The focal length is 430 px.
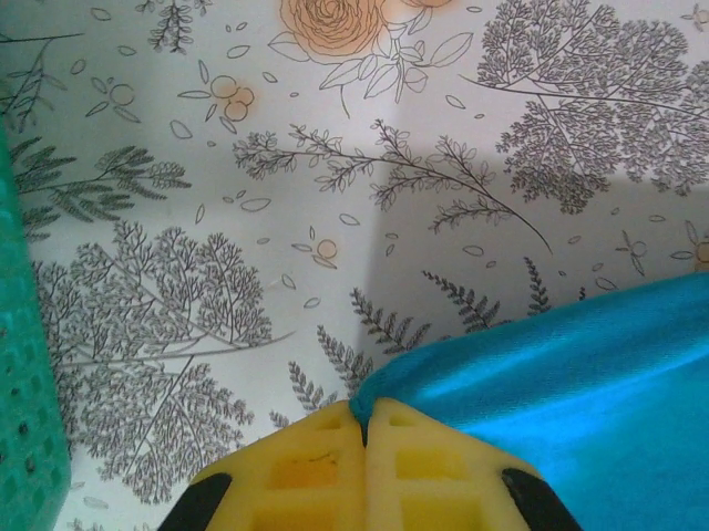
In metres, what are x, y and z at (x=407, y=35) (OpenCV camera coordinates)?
(0.019, -0.090, 0.167)

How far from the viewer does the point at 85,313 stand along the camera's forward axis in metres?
0.159

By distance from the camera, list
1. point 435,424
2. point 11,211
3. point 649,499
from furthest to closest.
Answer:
point 649,499 > point 11,211 > point 435,424

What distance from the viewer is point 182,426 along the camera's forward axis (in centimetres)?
16.5

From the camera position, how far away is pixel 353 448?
71 millimetres

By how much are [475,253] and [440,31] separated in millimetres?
89

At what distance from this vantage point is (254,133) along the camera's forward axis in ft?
0.534

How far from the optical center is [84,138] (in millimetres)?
156

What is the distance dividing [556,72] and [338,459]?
0.173m

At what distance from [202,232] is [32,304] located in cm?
6.2

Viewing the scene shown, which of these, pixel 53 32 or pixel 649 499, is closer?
pixel 53 32

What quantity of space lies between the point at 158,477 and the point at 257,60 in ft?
0.539

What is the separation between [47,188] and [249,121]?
78 millimetres

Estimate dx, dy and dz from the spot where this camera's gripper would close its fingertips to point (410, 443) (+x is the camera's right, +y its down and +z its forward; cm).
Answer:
(0.7, -0.5, -2.2)

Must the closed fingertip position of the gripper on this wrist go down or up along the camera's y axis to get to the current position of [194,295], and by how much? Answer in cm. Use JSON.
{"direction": "up", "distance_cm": 2.3}

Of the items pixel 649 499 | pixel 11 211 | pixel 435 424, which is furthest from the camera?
pixel 649 499

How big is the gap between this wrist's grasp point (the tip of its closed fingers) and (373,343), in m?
0.078

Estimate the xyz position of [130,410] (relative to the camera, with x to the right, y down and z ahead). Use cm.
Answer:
(-8.7, 5.5, 16.3)

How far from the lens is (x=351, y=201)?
6.61 inches

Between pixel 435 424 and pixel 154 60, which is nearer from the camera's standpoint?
pixel 435 424

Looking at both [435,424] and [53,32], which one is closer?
[435,424]

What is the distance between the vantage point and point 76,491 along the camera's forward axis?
16.2 centimetres

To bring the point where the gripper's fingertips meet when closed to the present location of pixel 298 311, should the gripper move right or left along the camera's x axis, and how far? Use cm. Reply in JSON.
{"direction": "left", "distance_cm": 2.5}

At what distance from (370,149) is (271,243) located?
2.08 inches

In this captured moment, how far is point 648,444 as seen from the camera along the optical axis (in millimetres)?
177

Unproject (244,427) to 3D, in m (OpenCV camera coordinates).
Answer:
(-0.045, 0.063, 0.168)

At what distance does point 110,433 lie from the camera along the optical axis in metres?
0.162
